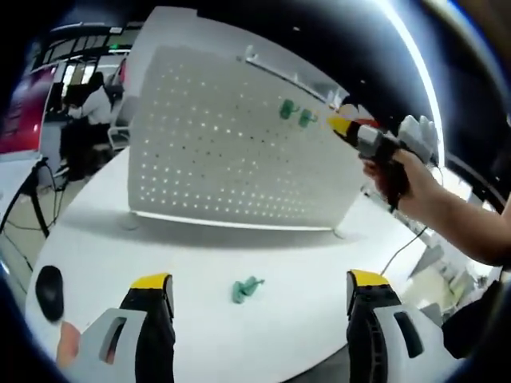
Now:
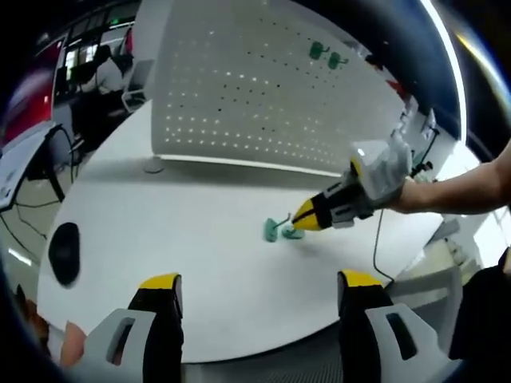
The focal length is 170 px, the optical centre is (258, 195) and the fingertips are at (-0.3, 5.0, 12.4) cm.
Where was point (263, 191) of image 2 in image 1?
[232, 254]
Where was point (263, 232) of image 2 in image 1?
[231, 295]
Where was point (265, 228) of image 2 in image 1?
[233, 291]
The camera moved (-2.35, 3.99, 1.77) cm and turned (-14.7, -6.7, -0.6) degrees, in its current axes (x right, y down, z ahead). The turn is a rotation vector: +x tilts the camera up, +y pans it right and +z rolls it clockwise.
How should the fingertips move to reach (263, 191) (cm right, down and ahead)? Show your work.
In image 1: (232, 254)
Lens distortion: too large to triangulate
Depth ≈ 36.1 cm
Right of the camera ≈ 1.0 cm
Down from the camera ≈ -0.7 cm
Offset = (right, down, depth) − fingertips = (1.0, -0.7, 36.1) − (-0.3, 5.0, 12.4) = (1.3, -5.7, 23.7) cm
Between the fingers? no
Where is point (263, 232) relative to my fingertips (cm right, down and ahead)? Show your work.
In image 1: (231, 295)
Lens distortion: too large to triangulate
Depth ≈ 28.2 cm
Right of the camera ≈ 0.8 cm
Down from the camera ≈ 6.3 cm
Offset = (right, down, depth) − fingertips = (0.8, 6.3, 28.2) − (-0.3, 5.0, 12.4) = (1.1, 1.3, 15.8) cm
Between the fingers? no
